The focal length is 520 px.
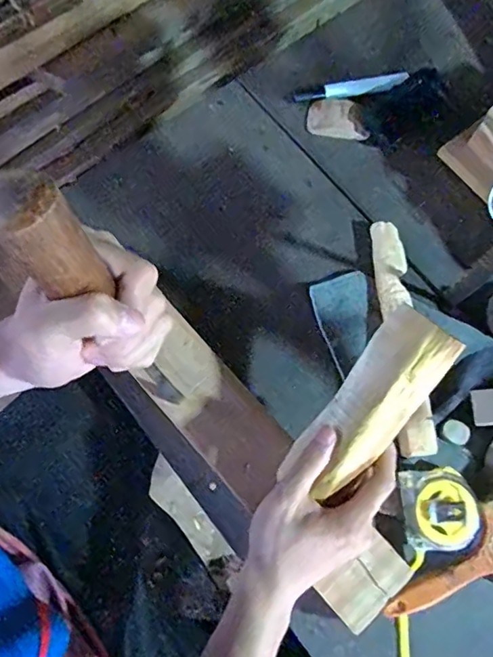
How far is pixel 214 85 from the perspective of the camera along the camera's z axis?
1.965 feet

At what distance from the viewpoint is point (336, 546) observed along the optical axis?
1.236 ft

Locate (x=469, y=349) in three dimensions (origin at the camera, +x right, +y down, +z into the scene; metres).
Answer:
(0.223, 0.021, 0.517)

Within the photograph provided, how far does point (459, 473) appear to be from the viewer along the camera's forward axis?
471 millimetres

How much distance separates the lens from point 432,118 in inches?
22.96

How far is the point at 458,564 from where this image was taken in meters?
0.455

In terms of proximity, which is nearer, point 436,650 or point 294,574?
point 294,574

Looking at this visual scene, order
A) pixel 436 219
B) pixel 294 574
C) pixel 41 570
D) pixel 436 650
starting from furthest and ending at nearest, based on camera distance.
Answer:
pixel 436 219, pixel 436 650, pixel 41 570, pixel 294 574

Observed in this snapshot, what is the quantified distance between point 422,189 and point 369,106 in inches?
4.51

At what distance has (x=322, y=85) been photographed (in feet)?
1.929

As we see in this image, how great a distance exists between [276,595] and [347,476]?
0.324ft

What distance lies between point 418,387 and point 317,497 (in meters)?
0.112

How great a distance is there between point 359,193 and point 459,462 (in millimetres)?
302

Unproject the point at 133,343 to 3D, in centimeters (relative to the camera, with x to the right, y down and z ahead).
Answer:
(-6.1, 0.8, 28.0)

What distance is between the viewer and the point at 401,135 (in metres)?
0.583

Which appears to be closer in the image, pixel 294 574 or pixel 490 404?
pixel 294 574

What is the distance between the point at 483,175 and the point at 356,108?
0.158 m

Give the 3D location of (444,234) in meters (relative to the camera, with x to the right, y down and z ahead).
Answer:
(0.211, -0.101, 0.552)

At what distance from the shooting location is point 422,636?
1.618 feet

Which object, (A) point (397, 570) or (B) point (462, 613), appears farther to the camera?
(B) point (462, 613)

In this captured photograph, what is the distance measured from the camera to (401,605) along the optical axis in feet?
1.491

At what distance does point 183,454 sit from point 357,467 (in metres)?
0.212

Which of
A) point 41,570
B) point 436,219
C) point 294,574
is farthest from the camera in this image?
point 436,219
